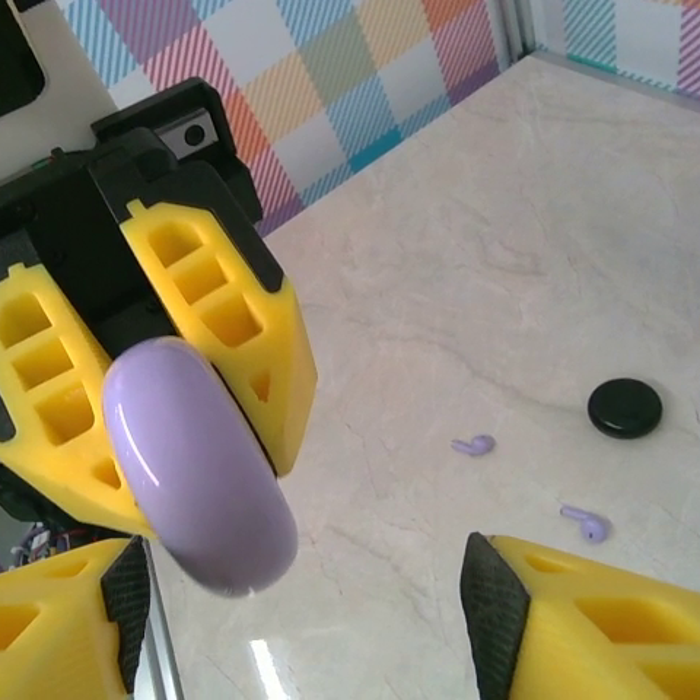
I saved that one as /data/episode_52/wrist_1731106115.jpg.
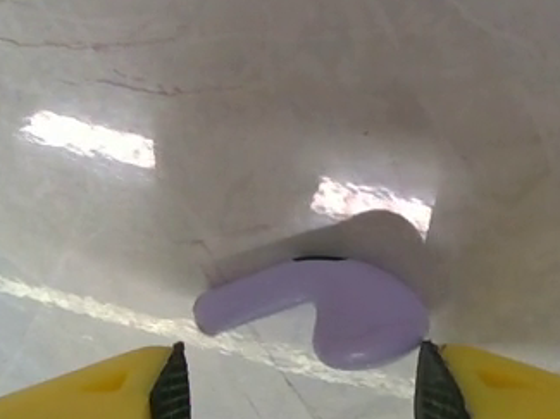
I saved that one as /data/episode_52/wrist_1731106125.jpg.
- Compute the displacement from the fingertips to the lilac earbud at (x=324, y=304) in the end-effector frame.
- 3mm to the right; 8mm up; 6mm forward
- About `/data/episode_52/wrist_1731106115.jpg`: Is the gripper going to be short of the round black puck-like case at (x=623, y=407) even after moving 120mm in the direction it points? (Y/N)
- Y
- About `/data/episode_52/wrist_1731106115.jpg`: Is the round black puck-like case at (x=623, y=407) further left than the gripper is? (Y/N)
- N
